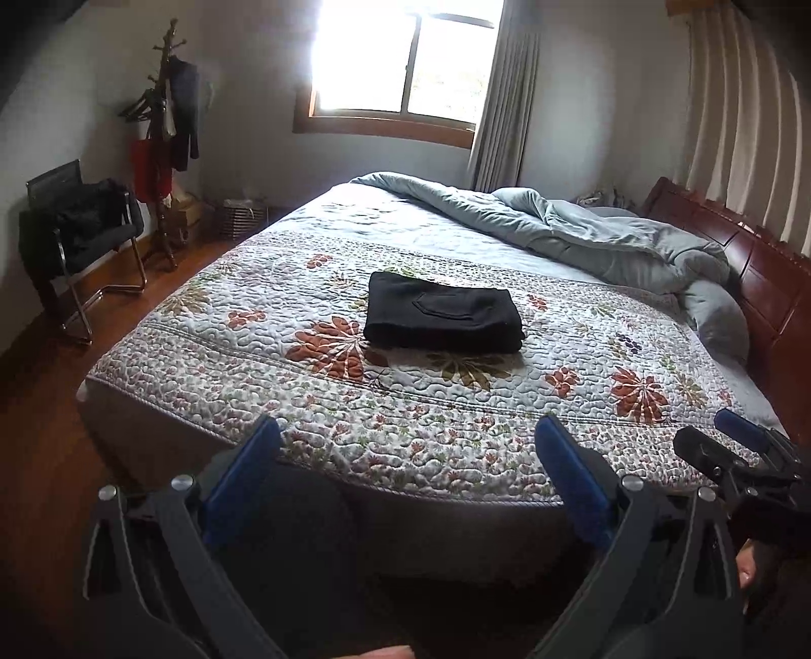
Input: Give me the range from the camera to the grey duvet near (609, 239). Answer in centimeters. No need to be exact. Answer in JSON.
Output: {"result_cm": 101}
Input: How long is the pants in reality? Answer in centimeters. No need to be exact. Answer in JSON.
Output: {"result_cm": 29}
